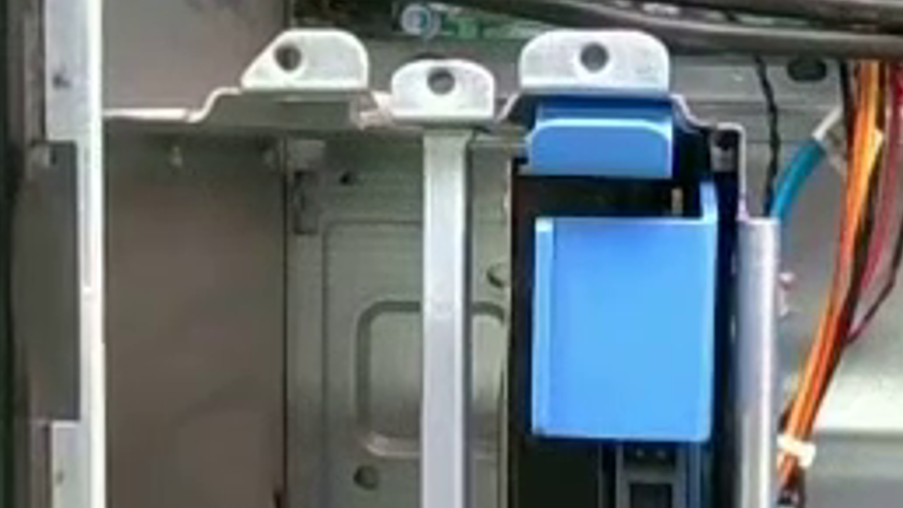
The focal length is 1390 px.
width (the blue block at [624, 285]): 2 centimeters
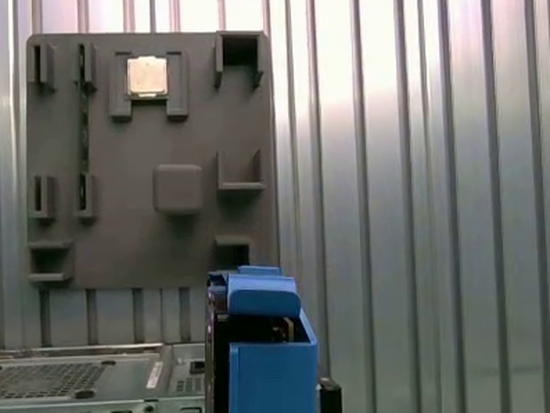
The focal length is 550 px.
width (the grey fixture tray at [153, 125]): 21 centimeters
